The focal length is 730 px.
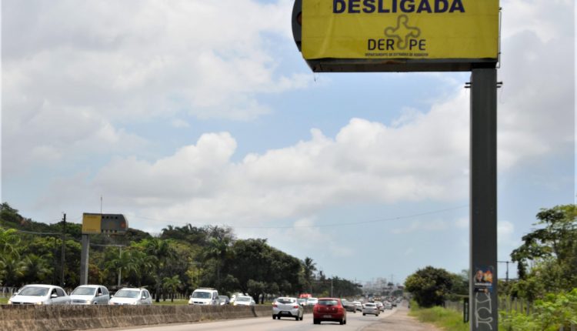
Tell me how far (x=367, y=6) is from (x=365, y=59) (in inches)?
43.9

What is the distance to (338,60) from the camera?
15.8 metres

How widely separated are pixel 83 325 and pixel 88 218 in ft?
159

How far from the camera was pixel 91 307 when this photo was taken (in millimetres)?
26109

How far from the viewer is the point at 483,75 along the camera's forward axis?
1555cm

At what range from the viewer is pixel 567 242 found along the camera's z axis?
32531 millimetres

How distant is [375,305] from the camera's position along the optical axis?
246 ft

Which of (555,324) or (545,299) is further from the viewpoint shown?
(545,299)

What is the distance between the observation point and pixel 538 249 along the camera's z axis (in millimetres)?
45438

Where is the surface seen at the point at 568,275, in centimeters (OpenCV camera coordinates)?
(1165, 459, 3028)

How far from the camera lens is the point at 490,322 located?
48.3 feet

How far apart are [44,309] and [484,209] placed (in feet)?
47.6

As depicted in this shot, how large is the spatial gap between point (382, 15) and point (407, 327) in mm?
31061

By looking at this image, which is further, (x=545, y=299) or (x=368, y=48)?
(x=545, y=299)

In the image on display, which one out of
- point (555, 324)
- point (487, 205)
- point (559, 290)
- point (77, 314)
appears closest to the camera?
point (487, 205)

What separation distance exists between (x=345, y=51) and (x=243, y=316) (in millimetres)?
34599

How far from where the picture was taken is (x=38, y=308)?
2239 centimetres

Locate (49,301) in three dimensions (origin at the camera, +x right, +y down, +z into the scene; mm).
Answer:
(-10144, 5766, 30953)

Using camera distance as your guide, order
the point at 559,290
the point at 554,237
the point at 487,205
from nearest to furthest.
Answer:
the point at 487,205 < the point at 559,290 < the point at 554,237

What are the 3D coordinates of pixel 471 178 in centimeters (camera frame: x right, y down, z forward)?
(379, 28, 1513)

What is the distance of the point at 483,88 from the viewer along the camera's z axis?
610 inches

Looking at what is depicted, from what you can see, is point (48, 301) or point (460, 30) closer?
point (460, 30)

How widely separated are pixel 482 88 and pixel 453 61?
2.85 feet
